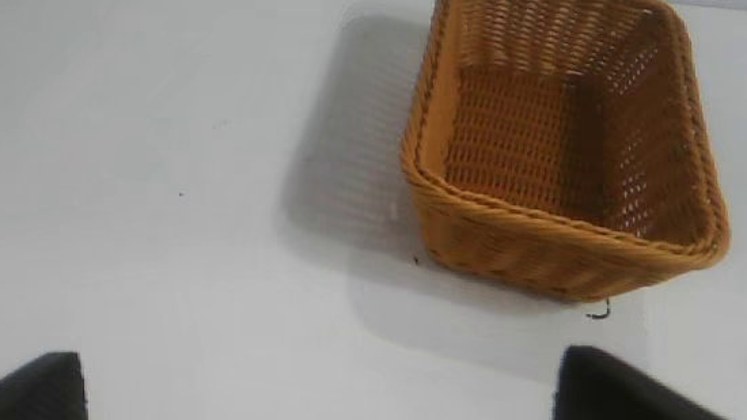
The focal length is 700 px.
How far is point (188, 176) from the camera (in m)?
0.50
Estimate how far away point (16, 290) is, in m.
0.41
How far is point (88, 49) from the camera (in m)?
0.57
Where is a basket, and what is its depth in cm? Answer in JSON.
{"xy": [557, 162], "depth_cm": 53.9}
